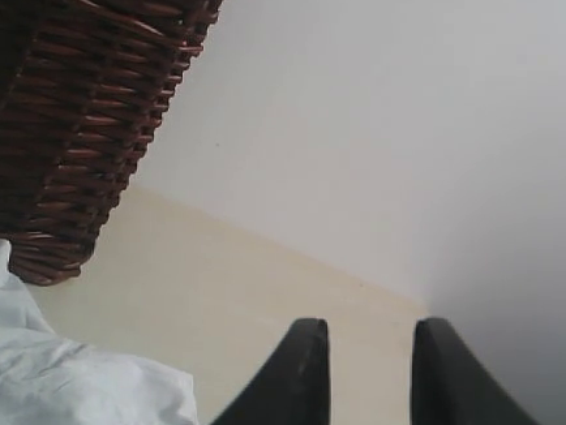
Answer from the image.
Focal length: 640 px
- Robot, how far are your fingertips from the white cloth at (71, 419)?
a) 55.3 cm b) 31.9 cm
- b) 31.9 cm
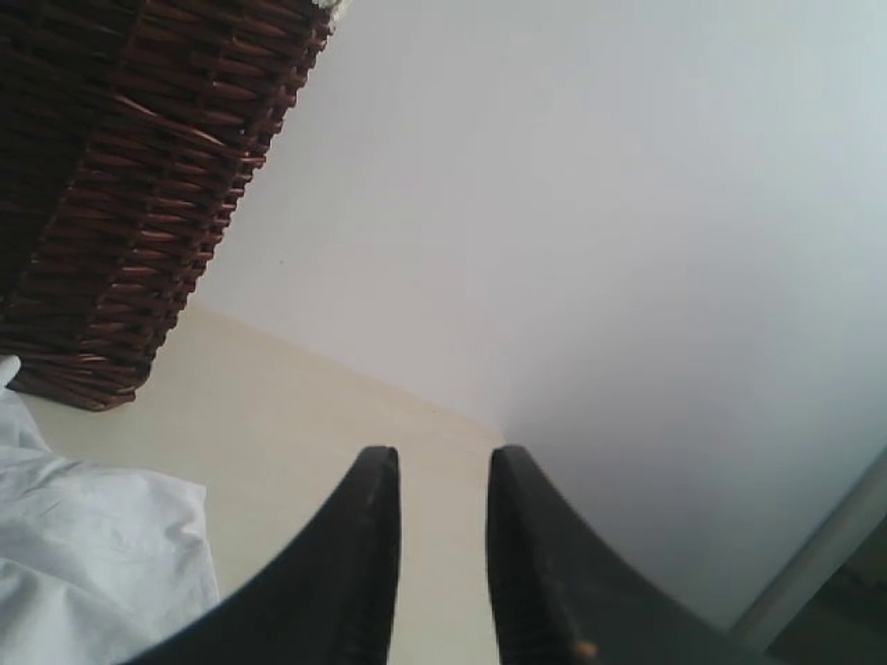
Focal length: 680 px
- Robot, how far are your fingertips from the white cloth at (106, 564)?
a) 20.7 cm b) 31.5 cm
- b) 31.5 cm
